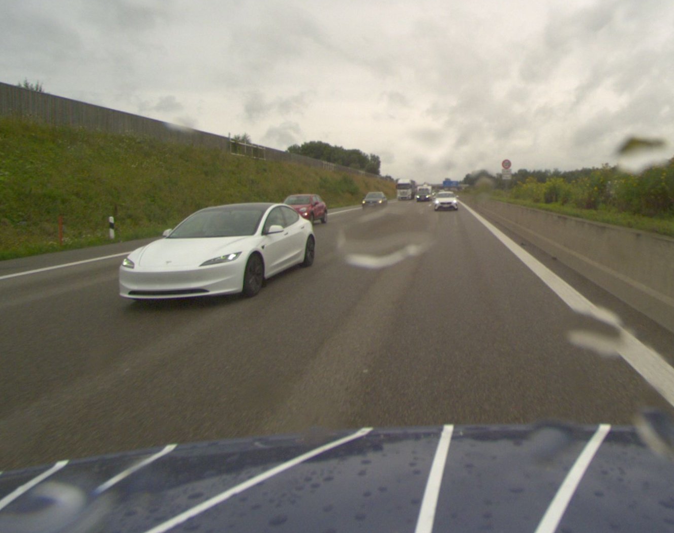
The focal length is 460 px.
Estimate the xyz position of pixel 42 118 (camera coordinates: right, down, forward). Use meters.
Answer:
(-17.64, -9.53, 33.09)

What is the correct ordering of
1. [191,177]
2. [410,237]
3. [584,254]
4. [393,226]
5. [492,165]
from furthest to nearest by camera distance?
[191,177] > [492,165] > [393,226] > [410,237] > [584,254]

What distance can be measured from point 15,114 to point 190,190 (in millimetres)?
10171

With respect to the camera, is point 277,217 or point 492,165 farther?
point 492,165

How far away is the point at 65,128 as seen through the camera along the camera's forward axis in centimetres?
3214

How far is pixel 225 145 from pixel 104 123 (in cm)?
1857

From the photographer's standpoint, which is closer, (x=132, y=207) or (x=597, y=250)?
(x=597, y=250)

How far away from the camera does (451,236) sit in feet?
52.2

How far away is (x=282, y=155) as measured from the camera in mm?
72961

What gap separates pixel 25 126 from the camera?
29945mm

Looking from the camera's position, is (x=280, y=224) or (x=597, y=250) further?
(x=280, y=224)

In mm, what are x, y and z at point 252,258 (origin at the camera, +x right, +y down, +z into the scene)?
(-1171, -162, 7665)

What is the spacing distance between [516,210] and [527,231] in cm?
292

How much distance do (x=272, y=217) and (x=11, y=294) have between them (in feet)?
16.6

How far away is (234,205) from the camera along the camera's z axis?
3871cm

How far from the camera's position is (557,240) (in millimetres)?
9237

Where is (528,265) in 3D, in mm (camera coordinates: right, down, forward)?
(4070, 41, 9277)

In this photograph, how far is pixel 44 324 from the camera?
305 inches

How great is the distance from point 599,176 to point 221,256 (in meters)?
10.5

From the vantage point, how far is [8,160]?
85.8 feet

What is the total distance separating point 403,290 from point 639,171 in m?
6.33

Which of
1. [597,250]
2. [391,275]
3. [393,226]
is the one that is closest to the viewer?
[597,250]

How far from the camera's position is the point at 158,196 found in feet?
103
